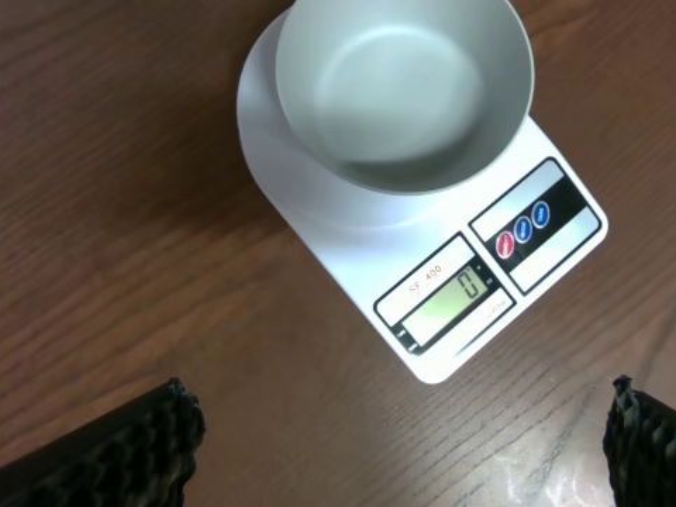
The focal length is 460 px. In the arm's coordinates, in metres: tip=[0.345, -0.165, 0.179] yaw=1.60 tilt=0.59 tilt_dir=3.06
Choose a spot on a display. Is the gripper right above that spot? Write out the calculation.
Display: at (465, 288)
Spot straight below the gripper: (384, 350)
Error right in the picture ≈ 0.047 m
Error up in the picture ≈ 0.037 m
Picture right, in the arm's axes = (cos(yaw), sin(yaw)) = (cos(1.60), sin(1.60)) = (-0.029, 1.000)
Picture up, in the arm's axes = (-sin(yaw), cos(yaw)) = (-1.000, -0.029)
Move = error right × picture right + error up × picture up = 0.047 × (-0.029, 1.000) + 0.037 × (-1.000, -0.029) = (-0.038, 0.046) m
Target = tip + move = (0.345, -0.165) + (-0.038, 0.046) = (0.307, -0.119) m
Length of the move = √((-0.038)² + 0.046²) = 0.060 m
Lined up (within 0.02 m)? 0.060 ≥ 0.02, so no
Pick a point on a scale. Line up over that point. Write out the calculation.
Scale: at (442, 259)
Spot straight below the gripper: (384, 350)
Error right in the picture ≈ 0.034 m
Error up in the picture ≈ 0.053 m
Picture right, in the arm's axes = (cos(yaw), sin(yaw)) = (cos(1.60), sin(1.60)) = (-0.029, 1.000)
Picture up, in the arm's axes = (-sin(yaw), cos(yaw)) = (-1.000, -0.029)
Move = error right × picture right + error up × picture up = 0.034 × (-0.029, 1.000) + 0.053 × (-1.000, -0.029) = (-0.054, 0.032) m
Target = tip + move = (0.345, -0.165) + (-0.054, 0.032) = (0.291, -0.133) m
Length of the move = √((-0.054)² + 0.032²) = 0.063 m
Lined up before the move (within 0.02 m)? 0.063 ≥ 0.02, so no
